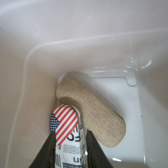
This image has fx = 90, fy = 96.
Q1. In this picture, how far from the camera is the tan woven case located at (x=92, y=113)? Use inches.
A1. 7.4 inches

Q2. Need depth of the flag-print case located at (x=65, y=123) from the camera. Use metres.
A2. 0.170 metres

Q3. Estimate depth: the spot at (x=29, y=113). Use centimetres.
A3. 11.9 centimetres

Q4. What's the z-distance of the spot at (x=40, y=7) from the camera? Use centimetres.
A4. 7.3 centimetres

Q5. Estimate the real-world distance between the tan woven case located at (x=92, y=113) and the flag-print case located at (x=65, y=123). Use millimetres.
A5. 54 millimetres

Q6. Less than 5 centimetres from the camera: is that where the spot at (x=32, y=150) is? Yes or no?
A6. no

